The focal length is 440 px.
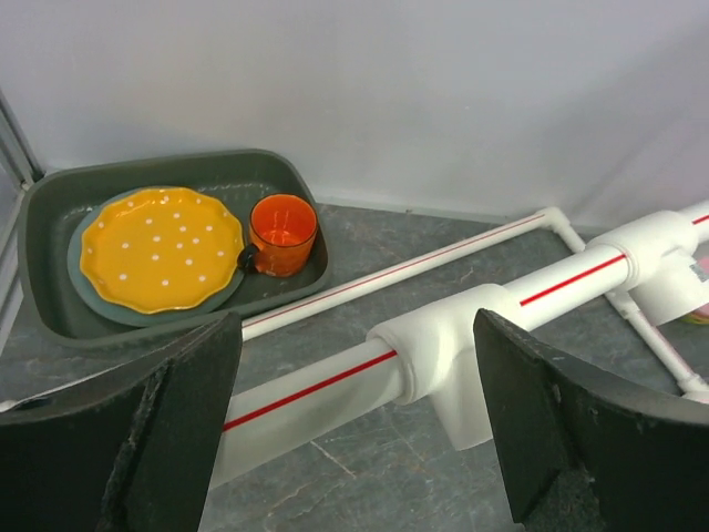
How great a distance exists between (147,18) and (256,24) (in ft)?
0.385

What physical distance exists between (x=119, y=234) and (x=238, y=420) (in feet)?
1.673

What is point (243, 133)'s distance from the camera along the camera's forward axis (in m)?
0.626

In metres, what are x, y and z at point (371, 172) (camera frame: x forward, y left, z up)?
(0.711, -0.018, 0.156)

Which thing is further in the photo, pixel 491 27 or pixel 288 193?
pixel 288 193

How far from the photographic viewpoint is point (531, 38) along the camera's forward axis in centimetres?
53.9

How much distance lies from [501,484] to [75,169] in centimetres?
67.6

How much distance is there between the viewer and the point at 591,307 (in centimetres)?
74.0

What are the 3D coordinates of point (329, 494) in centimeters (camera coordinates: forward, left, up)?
(48.7, 3.5, -25.6)

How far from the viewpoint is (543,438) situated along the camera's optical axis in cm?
9.3

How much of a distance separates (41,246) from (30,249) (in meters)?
0.028

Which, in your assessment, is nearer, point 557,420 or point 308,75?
point 557,420

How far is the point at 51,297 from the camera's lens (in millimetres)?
497

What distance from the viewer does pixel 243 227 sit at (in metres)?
0.628

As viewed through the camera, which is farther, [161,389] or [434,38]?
[434,38]

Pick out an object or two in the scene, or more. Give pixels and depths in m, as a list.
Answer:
- orange dotted plate [161,246]: 0.566 m
- dark tray [44,222]: 0.541 m
- tee [443,349]: 0.167 m
- orange mug [283,233]: 0.569 m

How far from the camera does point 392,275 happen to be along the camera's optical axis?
0.643m

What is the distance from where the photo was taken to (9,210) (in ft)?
1.984
